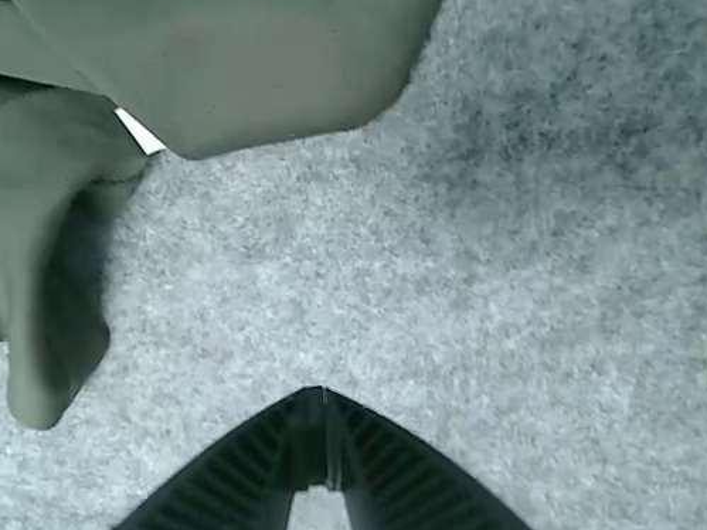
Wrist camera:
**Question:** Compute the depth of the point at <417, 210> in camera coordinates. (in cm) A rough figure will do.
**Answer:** Maybe 18 centimetres.

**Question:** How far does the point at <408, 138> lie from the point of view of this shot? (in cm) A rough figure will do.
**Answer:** The camera is 18 centimetres from the point at <408, 138>.

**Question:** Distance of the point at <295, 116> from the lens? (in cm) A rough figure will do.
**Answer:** Roughly 16 centimetres from the viewpoint.

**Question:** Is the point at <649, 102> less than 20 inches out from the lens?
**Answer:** yes

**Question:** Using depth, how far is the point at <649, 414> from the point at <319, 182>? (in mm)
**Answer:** 120 millimetres or so.

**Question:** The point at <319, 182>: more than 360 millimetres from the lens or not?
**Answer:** no

